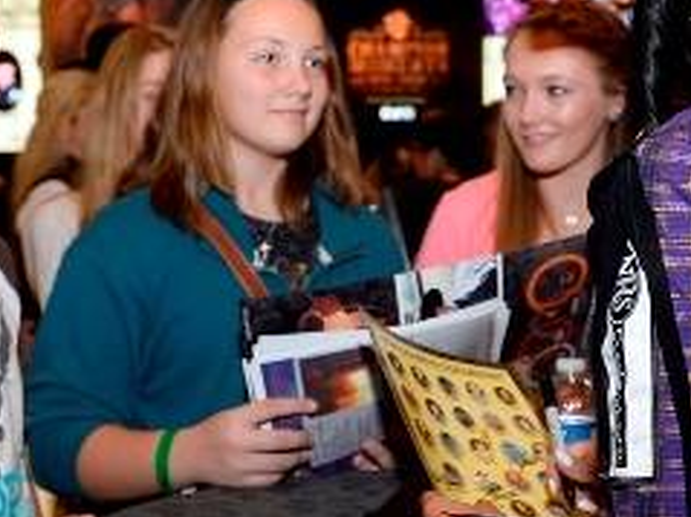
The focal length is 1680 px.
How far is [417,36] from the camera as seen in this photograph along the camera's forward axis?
1508cm

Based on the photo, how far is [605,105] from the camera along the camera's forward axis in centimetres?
289

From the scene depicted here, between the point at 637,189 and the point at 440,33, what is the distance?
46.3 ft

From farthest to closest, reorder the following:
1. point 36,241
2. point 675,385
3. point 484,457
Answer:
point 36,241, point 484,457, point 675,385

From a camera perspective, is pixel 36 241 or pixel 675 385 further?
pixel 36 241

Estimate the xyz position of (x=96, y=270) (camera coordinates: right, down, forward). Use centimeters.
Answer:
(-32, 1, 224)

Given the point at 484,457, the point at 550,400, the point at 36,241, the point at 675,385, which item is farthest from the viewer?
the point at 36,241

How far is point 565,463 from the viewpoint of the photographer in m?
1.56

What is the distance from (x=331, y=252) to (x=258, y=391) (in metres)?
0.50

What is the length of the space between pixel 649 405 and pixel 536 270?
2.69ft

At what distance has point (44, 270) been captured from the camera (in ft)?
12.8

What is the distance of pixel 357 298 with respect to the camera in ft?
6.41

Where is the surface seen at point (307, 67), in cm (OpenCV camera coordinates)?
(-5, -27, 238)

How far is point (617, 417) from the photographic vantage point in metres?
1.08

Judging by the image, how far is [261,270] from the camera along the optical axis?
2343 mm

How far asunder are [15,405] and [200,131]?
516 millimetres

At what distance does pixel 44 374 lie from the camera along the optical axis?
7.31 ft

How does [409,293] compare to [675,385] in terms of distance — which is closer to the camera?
[675,385]

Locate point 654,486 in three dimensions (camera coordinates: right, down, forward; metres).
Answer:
(0.20, 0.15, 1.06)

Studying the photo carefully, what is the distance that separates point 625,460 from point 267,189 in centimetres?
142

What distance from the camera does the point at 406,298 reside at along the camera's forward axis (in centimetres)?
195

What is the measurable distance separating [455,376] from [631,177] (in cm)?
44

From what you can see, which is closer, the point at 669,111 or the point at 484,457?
the point at 669,111
